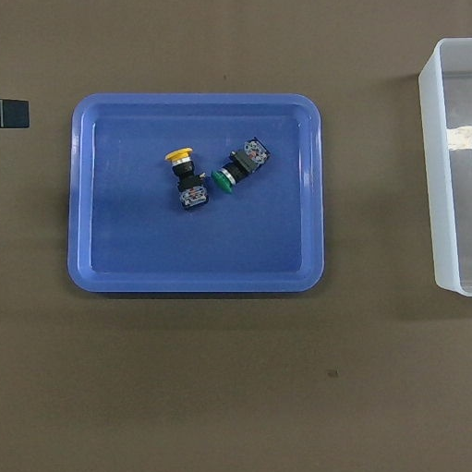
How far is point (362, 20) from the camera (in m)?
0.92
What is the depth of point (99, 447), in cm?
83.1
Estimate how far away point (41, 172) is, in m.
0.88
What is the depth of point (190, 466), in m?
0.83
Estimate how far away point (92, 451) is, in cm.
82.9
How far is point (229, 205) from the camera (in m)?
0.88
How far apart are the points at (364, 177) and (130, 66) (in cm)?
36.7
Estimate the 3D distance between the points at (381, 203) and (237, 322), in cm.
26.0
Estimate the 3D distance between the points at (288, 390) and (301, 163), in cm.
30.7
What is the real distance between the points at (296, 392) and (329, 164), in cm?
31.2
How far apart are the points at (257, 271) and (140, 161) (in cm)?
22.3
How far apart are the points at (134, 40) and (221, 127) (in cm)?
17.9
